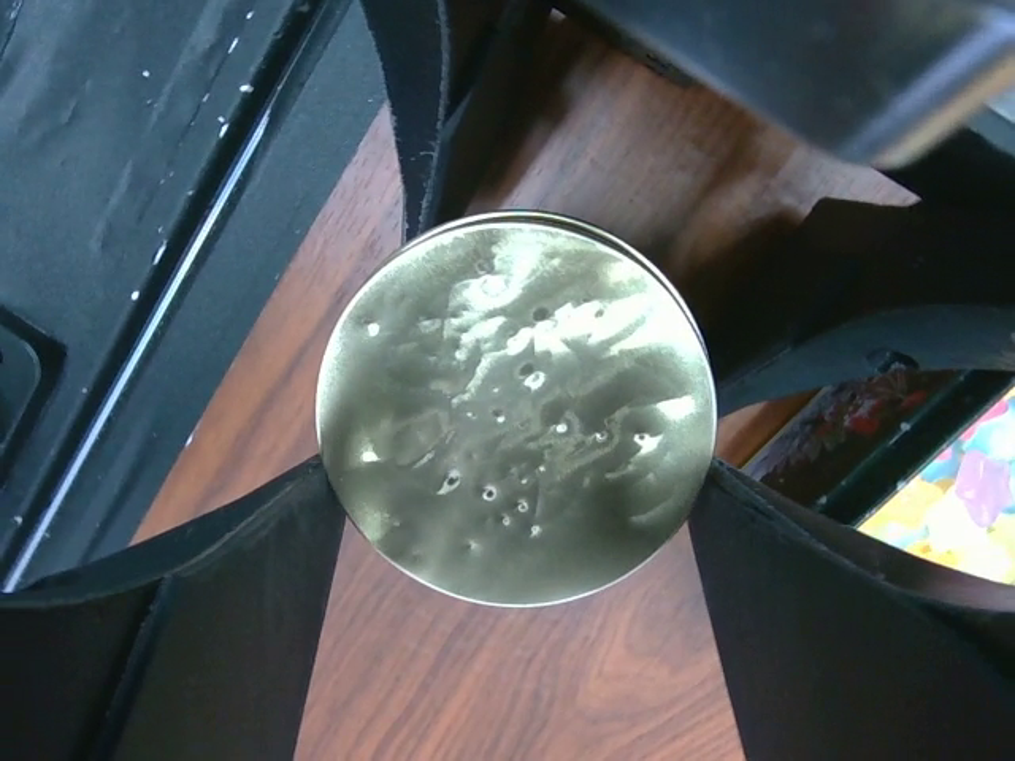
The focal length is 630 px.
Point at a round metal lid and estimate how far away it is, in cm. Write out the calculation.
Position in the image: (516, 392)
Endpoints: (378, 271), (656, 549)
Apparent span = √((656 - 378)² + (549 - 271)²) = 393 px
True span ≈ 8.0 cm
Depth = focal length × true span / apparent span = 630 × 8.0 / 393 = 12.8 cm
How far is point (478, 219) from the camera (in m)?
0.118
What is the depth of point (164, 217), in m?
0.187
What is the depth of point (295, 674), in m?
0.115
